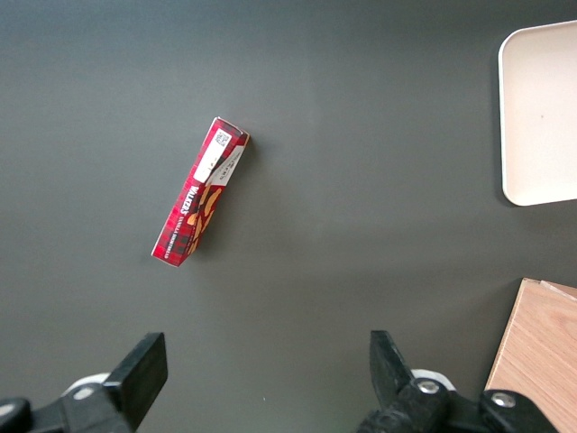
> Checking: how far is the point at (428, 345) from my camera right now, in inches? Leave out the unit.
24
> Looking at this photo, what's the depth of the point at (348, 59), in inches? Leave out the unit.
20
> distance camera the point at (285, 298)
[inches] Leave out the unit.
23
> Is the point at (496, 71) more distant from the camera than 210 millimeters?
Yes
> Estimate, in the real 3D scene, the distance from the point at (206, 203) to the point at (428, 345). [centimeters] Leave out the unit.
44
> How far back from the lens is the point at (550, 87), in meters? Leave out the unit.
0.53
